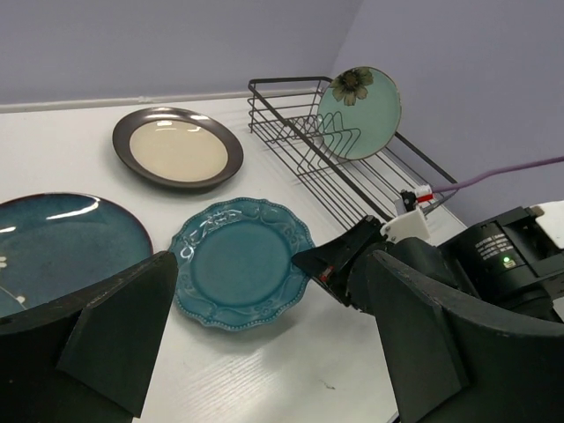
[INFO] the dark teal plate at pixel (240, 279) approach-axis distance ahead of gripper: 15 cm
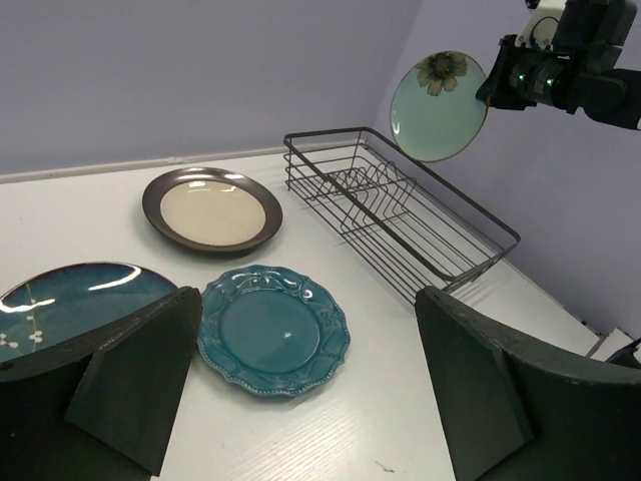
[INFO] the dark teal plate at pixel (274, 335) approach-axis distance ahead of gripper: 15 cm
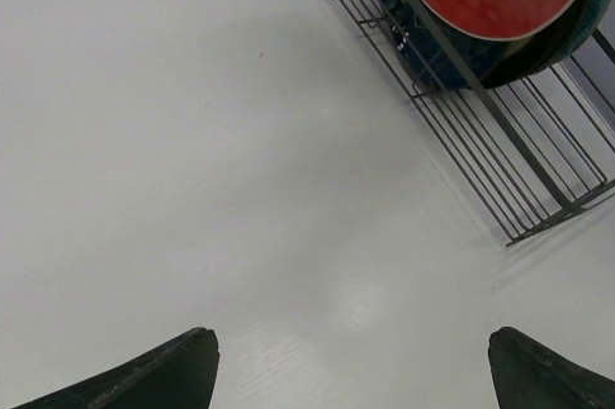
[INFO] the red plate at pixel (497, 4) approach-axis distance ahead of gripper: 36 cm
